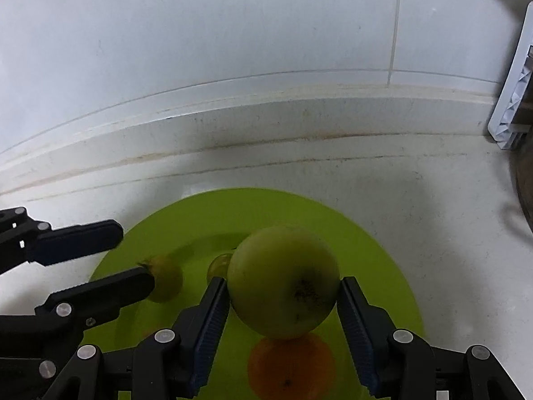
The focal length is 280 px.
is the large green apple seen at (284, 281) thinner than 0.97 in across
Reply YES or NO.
NO.
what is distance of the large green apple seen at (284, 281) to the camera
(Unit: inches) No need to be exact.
4 in.
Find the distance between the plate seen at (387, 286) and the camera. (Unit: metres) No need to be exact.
0.15 m.
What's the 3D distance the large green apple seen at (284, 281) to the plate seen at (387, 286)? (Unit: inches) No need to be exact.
3 in.
